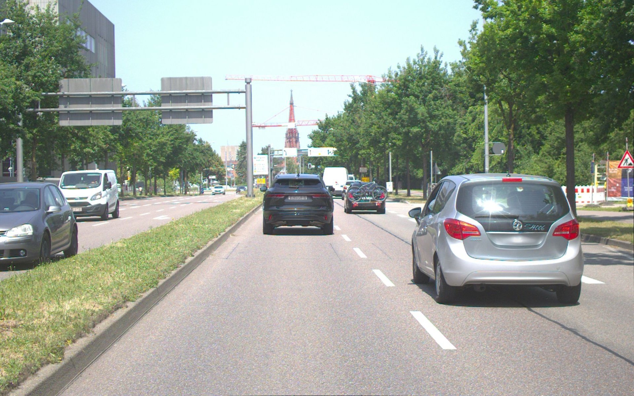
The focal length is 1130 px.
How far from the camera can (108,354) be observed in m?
9.50

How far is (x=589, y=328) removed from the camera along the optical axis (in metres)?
11.6

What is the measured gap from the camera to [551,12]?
34.4 m

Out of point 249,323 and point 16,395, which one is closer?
point 16,395

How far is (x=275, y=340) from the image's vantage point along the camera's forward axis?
10.6m

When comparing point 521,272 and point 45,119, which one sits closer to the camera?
point 521,272

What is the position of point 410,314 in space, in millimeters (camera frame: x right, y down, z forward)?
(1071, 1344, 12689)

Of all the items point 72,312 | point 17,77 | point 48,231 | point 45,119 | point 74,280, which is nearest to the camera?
point 72,312

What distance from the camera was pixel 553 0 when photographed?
34210 millimetres

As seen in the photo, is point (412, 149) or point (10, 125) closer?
point (10, 125)

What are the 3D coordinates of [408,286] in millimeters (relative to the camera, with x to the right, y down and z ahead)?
(1320, 1294, 15925)

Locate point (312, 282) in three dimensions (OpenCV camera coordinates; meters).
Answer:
(-0.04, 1.28, 16.36)

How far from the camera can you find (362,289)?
50.5 feet

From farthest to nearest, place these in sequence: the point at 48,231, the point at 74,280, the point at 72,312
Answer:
the point at 48,231, the point at 74,280, the point at 72,312

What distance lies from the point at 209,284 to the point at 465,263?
4642 mm

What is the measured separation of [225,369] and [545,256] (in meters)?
4.93

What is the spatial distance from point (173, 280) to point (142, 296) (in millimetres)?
2283

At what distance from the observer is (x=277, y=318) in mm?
12317

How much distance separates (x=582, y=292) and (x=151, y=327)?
5081 millimetres

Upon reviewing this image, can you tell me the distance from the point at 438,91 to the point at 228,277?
58.3 m

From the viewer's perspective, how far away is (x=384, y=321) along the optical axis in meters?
12.2

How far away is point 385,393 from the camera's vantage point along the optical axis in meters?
8.02

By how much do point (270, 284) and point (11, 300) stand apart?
5311 mm
